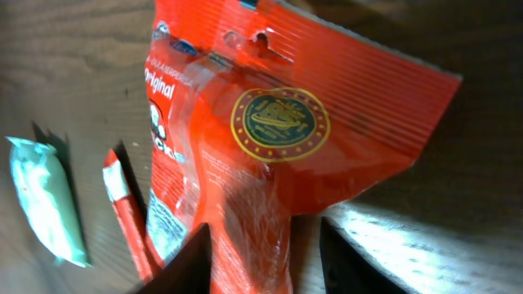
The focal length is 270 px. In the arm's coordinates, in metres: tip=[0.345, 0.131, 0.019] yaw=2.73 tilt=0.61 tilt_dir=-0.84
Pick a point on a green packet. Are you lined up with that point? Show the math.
Green packet: pixel (37, 170)
Spot straight below the gripper: (258, 243)
Error right in the picture ≈ -0.237 m
Error up in the picture ≈ -0.013 m, after correcting for the viewing angle (in raw pixels, the point is above the landing spot)
Picture right, in the arm's axes = (cos(yaw), sin(yaw)) = (cos(2.73), sin(2.73)) = (-0.916, 0.400)
Picture up, in the arm's axes = (-sin(yaw), cos(yaw)) = (-0.400, -0.916)
Move = error right × picture right + error up × picture up = -0.237 × (-0.916, 0.400) + (-0.013) × (-0.400, -0.916) = (0.222, -0.083) m
New position = tip + move = (0.345, 0.131) + (0.222, -0.083) = (0.567, 0.048) m
Distance to move = √(0.222² + (-0.083)²) = 0.237 m
Lined up (within 0.02 m)? 0.237 ≥ 0.02, so no
